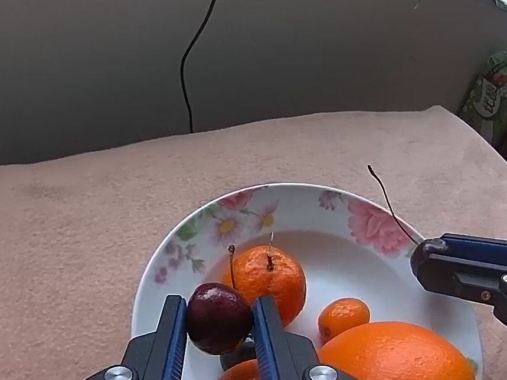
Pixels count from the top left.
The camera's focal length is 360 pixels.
* **the cherry est. width:** 2.2 cm
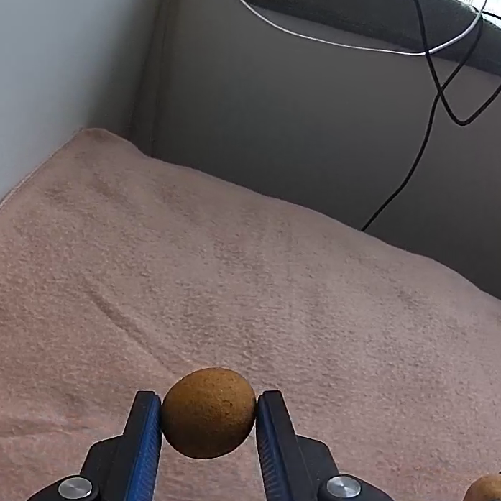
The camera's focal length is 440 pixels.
* **the small round brown fruit est. width:** 2.5 cm
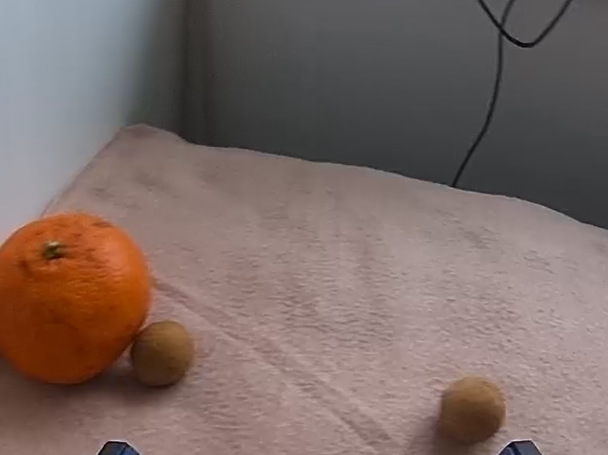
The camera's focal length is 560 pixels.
* **the small brown fruit est. width:** 2.7 cm
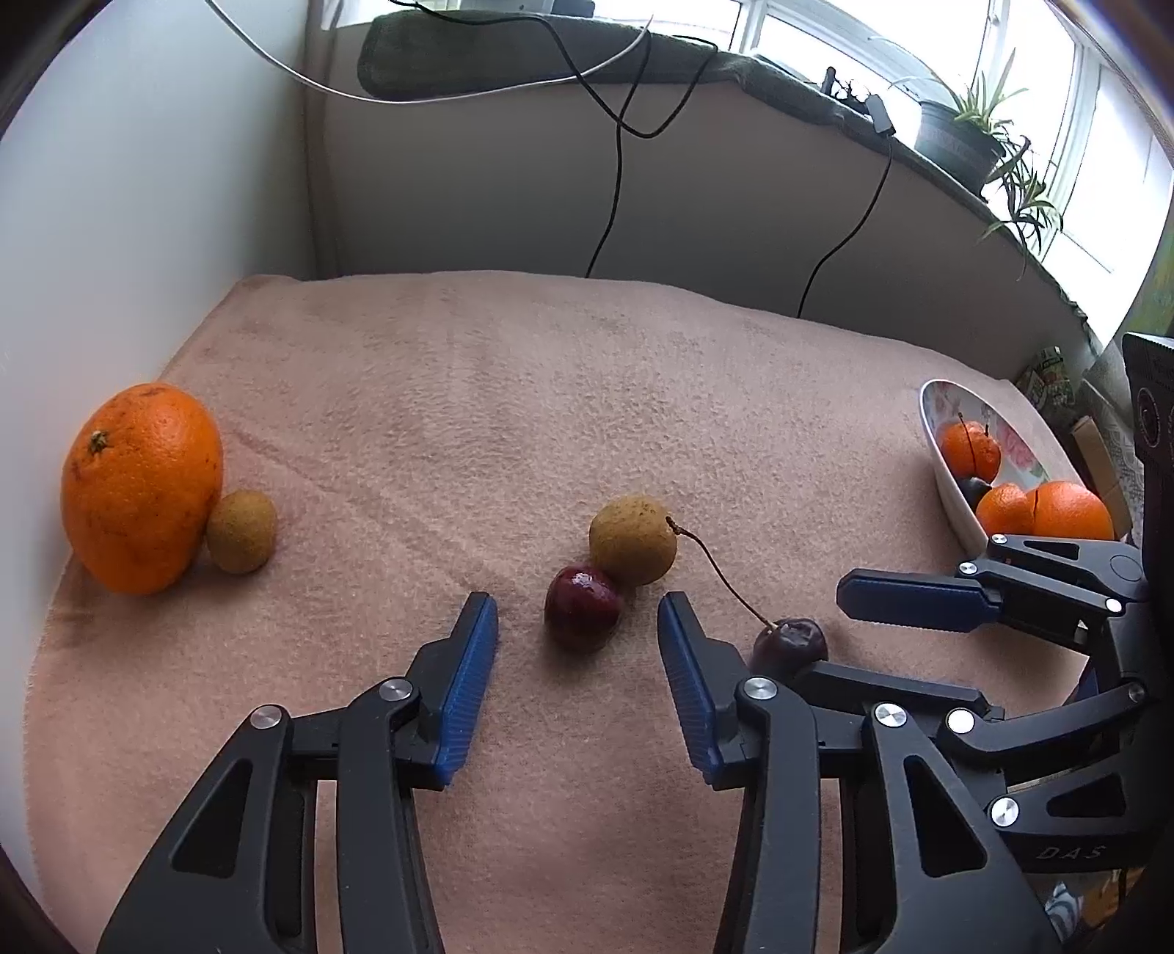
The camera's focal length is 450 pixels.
* **the dark red cherry est. width:** 2.1 cm
